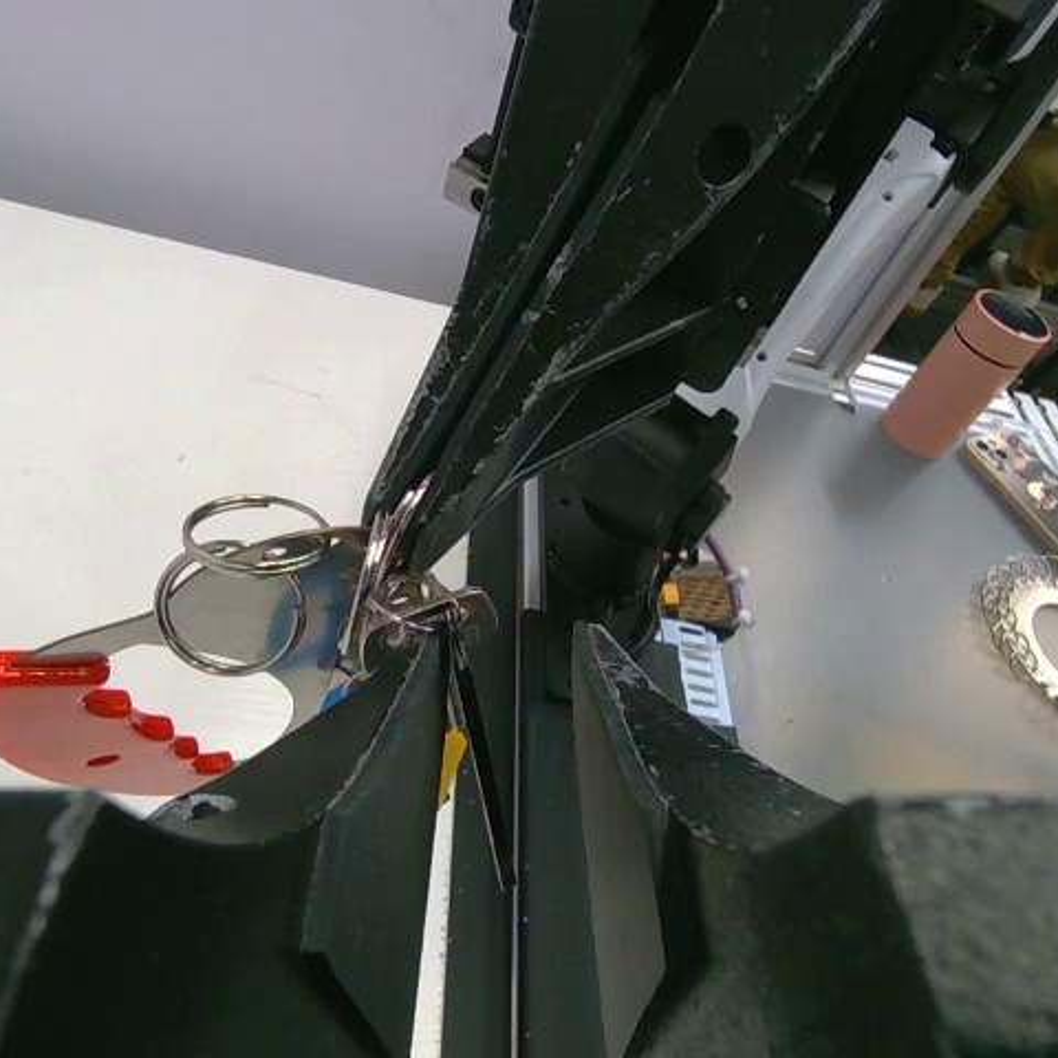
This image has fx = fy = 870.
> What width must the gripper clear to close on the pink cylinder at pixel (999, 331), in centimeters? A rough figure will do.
Probably around 6 cm.
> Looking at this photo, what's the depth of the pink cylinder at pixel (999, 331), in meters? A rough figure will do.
It's 0.66 m away.
